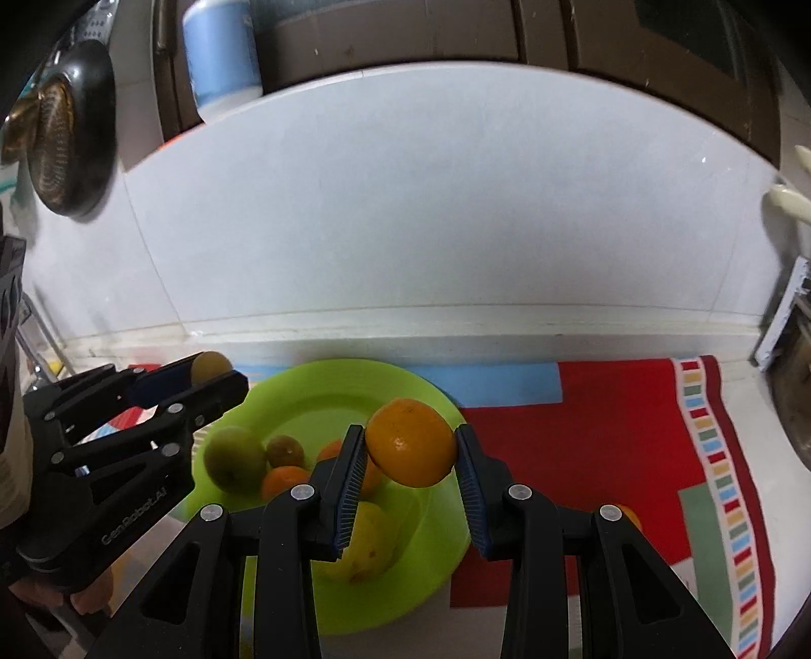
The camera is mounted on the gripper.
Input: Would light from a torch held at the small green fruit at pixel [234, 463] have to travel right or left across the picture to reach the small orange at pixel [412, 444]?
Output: right
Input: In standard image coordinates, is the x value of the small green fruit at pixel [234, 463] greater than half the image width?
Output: no
